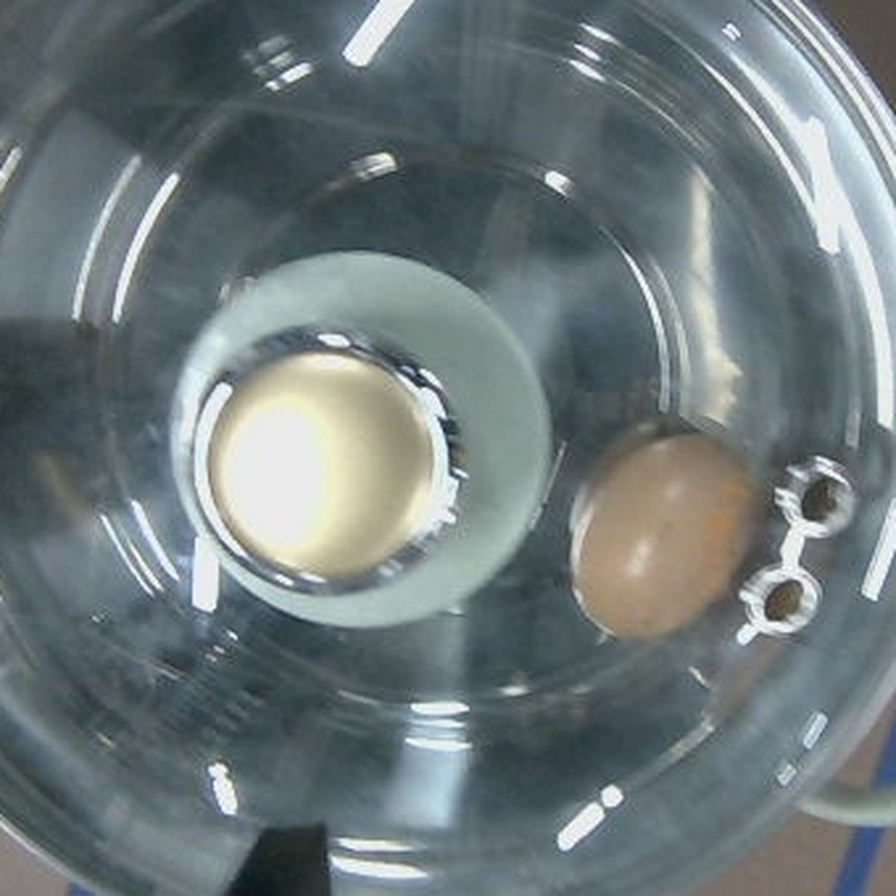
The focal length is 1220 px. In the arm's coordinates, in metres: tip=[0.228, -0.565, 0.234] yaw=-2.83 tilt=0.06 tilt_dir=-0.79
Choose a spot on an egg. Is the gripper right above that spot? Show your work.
Egg: at (662, 525)
Where the gripper would land: (667, 594)
Error right in the image: about 0.000 m
Error up in the image: about 0.018 m
Image right, in the arm's axes = (cos(yaw), sin(yaw)) = (cos(-2.83), sin(-2.83)) = (-0.952, -0.307)
Image up, in the arm's axes = (-sin(yaw), cos(yaw)) = (0.307, -0.952)
Move = error right * image right + error up * image up = 0.000 * (-0.952, -0.307) + 0.018 * (0.307, -0.952) = (0.006, -0.017) m
Goal = tip + move = (0.228, -0.565) + (0.006, -0.017) = (0.234, -0.582) m
Distance to move = sqrt(0.006^2 + (-0.017)^2) = 0.018 m
Lined up (within 0.02 m)? 0.018 < 0.02, so yes
